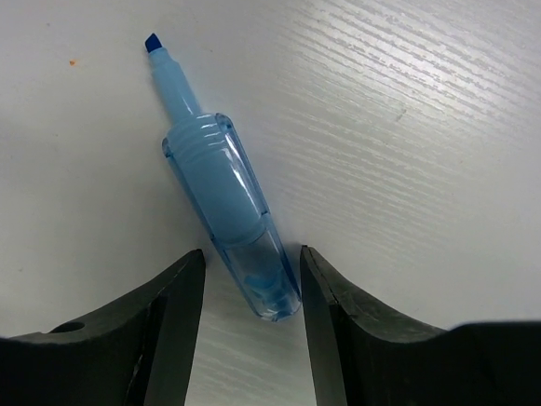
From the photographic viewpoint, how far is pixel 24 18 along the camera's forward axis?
13.4 centimetres

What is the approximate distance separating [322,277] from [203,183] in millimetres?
54

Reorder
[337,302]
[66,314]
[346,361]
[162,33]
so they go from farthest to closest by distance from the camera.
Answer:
1. [66,314]
2. [162,33]
3. [337,302]
4. [346,361]

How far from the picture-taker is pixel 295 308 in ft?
0.492

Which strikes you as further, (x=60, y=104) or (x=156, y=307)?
(x=60, y=104)

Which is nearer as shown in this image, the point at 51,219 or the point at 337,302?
the point at 337,302

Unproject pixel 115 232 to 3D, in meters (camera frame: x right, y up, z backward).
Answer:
(-0.064, -0.012, -0.151)

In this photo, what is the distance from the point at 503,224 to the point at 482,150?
0.104 ft

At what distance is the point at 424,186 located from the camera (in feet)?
0.473

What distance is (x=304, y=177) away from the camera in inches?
5.69

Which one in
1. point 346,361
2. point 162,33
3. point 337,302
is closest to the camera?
point 346,361

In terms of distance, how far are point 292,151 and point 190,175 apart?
4.0 centimetres

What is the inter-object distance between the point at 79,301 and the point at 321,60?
0.142 meters

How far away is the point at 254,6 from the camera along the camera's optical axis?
131 mm

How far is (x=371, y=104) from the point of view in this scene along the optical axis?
5.43 inches

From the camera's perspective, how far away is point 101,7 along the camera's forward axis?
0.434ft

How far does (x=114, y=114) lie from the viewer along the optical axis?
14.1 cm

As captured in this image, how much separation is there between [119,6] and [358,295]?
128 millimetres

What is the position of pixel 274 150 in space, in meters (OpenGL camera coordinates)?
(0.001, 0.020, -0.142)

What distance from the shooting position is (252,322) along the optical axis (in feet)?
0.522

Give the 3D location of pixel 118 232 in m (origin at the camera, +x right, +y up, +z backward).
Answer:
(-0.063, -0.012, -0.151)

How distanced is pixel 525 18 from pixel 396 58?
0.046 meters
